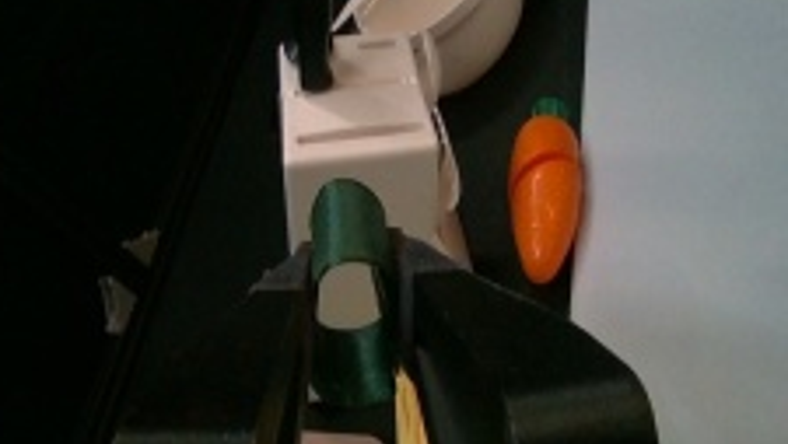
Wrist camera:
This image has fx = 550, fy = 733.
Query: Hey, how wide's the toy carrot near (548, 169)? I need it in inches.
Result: I'd put it at 1.4 inches.
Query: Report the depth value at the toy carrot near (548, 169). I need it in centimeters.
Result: It's about 28.1 centimeters away.
